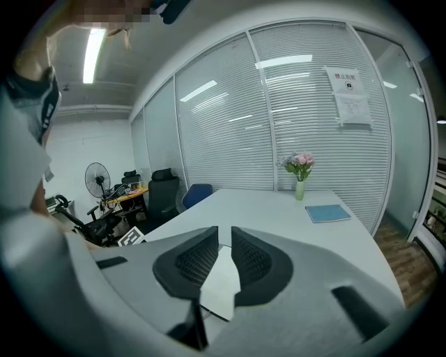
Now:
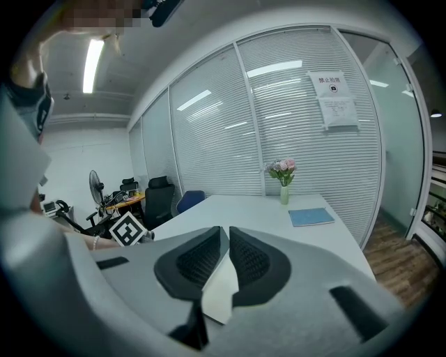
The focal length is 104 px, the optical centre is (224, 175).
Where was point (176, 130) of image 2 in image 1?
[181, 120]
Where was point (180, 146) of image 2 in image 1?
[186, 137]
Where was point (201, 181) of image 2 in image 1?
[208, 174]
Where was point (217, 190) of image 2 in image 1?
[225, 184]
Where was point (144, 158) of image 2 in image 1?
[147, 150]
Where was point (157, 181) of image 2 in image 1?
[160, 174]
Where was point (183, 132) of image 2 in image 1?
[189, 122]
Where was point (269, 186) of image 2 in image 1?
[281, 181]
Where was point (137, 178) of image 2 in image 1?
[139, 170]
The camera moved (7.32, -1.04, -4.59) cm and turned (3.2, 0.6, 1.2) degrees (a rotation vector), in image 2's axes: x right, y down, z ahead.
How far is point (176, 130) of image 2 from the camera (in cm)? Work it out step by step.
Match in image 1: (181, 120)
Lens distortion: too large to triangulate
Depth by eye: about 126.3 cm
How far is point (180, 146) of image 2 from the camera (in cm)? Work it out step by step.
Match in image 1: (186, 137)
Lens distortion: small
With the camera's turn undone = (186, 137) rotated by (-3.2, -0.6, -1.2) degrees = (185, 144)
Parallax in x = 185 - 180 = 5 px, too small to triangulate
Depth by eye: about 127.0 cm
